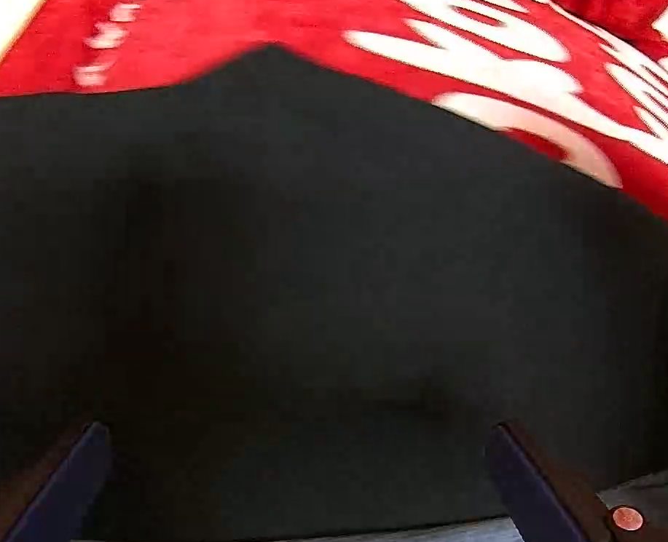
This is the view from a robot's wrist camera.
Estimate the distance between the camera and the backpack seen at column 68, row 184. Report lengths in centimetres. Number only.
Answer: not found
